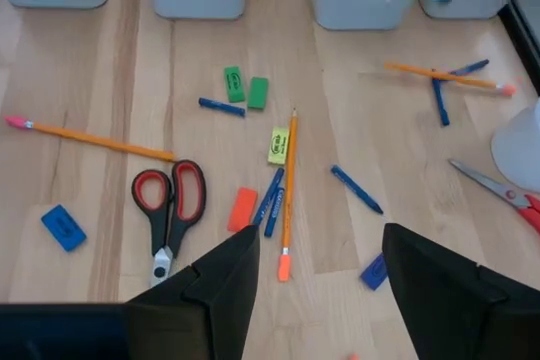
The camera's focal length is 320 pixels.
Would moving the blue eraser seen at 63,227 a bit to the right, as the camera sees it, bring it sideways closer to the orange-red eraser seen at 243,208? yes
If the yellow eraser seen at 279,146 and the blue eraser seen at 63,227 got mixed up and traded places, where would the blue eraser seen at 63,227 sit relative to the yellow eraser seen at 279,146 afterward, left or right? right
